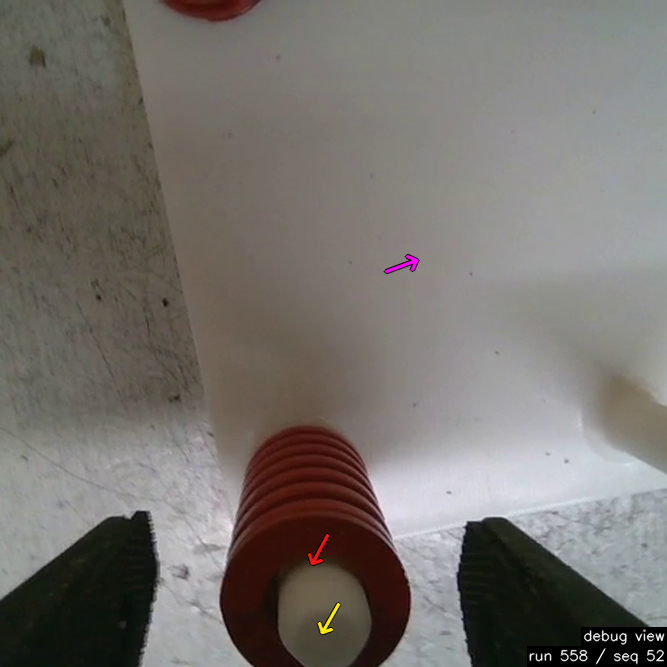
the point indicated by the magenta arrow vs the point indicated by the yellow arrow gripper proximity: The point indicated by the yellow arrow
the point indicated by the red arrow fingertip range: 11 mm
